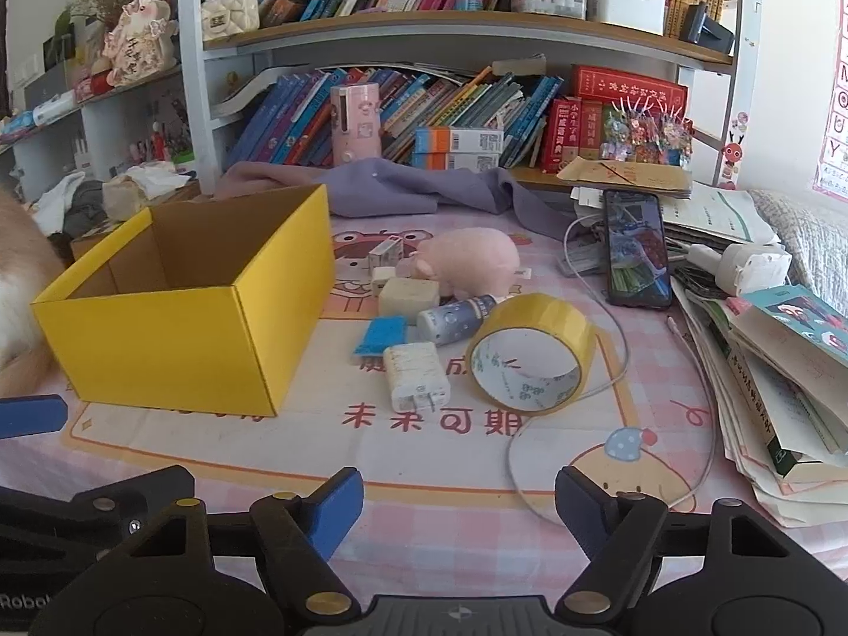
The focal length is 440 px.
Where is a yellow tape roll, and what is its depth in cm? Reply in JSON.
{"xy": [534, 354], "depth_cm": 39.6}
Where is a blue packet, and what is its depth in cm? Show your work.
Location: (380, 337)
Edge pixels: (362, 337), (406, 336)
Apparent span = √((406 − 362)² + (337 − 336)²) = 44 px
True span ≈ 3.9 cm
Depth = focal length × true span ÷ apparent span = 440 × 3.9 ÷ 44 = 39.0 cm
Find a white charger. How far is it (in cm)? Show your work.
Location: (416, 375)
Edge pixels: (388, 384), (445, 372)
Apparent span = √((445 − 388)² + (384 − 372)²) = 58 px
True span ≈ 4.4 cm
Depth = focal length × true span ÷ apparent span = 440 × 4.4 ÷ 58 = 33.4 cm
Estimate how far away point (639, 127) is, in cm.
61.5
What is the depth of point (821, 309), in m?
0.318
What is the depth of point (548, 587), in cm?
23.5
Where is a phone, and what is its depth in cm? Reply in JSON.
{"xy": [636, 246], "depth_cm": 47.7}
